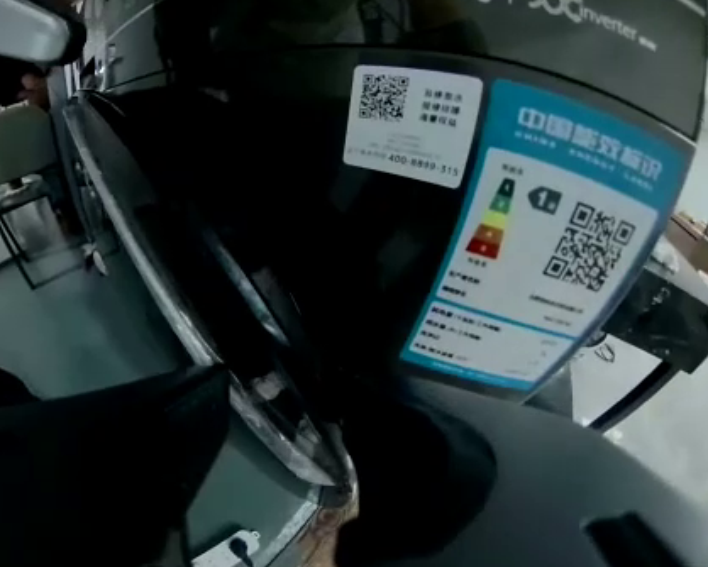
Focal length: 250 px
> Camera distance of the white code sticker at (412, 124) (meters)?
About 0.068 m.
> Depth to the door at (310, 229), please. Measure in meters.
About 0.106 m.
> the point at (381, 171) vs the point at (448, 83), which is further away
The point at (381, 171).
> Identify whichever of the point at (87, 271) and the point at (359, 141) lies farther from the camera.
The point at (87, 271).
